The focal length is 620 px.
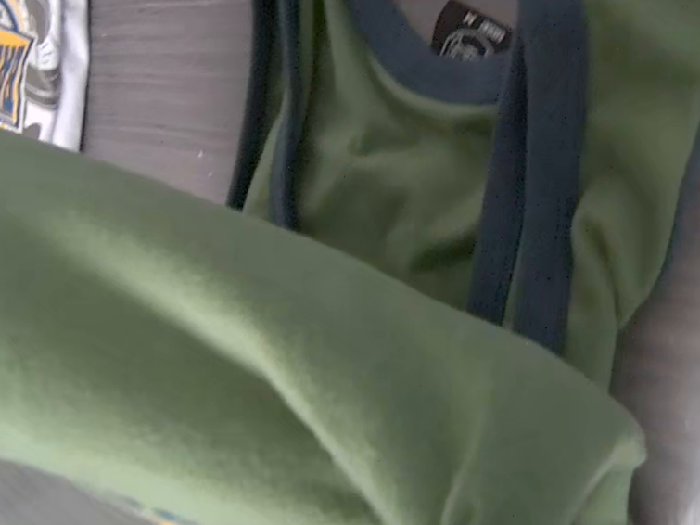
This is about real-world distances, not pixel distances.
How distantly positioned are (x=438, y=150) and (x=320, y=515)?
145 millimetres

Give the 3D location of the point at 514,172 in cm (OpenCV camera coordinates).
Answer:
(5.1, -2.6, 18.7)

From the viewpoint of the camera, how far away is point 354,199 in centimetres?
26.2

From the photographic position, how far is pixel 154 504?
13.4cm

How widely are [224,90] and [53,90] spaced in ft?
0.501

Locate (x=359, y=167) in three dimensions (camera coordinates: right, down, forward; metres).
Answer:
(0.005, -0.038, 0.258)

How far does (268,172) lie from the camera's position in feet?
0.932

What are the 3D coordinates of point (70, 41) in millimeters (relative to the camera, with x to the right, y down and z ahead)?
(-176, -136, 421)

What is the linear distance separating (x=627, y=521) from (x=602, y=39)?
0.462ft

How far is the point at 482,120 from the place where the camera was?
0.216m

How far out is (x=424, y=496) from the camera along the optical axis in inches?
3.72

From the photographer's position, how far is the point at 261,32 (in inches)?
10.84

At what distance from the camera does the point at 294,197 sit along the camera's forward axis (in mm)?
280

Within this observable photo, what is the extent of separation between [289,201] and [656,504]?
0.581 feet

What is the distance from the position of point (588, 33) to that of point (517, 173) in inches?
1.76

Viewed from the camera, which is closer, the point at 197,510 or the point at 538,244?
the point at 197,510

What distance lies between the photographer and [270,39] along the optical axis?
0.277m

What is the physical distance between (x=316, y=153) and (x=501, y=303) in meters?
0.115

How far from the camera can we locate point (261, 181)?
29.1 centimetres
